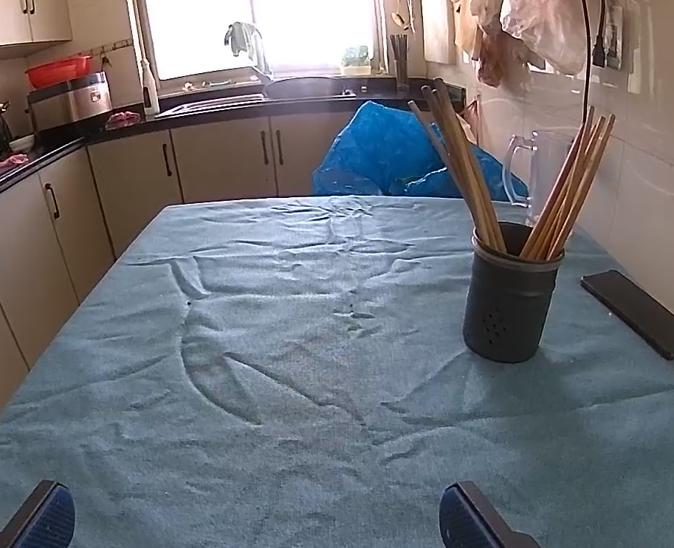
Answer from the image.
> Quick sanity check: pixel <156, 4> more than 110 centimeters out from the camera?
yes
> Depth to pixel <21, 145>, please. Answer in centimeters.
146.6 centimeters
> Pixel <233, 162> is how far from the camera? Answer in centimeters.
163.4 centimeters
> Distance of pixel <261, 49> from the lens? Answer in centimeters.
181.4 centimeters
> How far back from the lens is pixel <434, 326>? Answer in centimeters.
42.4 centimeters
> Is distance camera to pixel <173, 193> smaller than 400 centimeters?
yes
